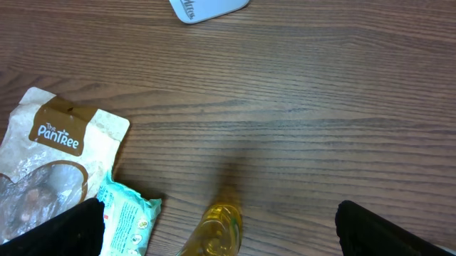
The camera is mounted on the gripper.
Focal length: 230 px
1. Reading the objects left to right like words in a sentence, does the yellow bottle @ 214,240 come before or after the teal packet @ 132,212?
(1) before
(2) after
2
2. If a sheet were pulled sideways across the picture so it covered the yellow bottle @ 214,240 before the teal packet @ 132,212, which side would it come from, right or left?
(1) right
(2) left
1
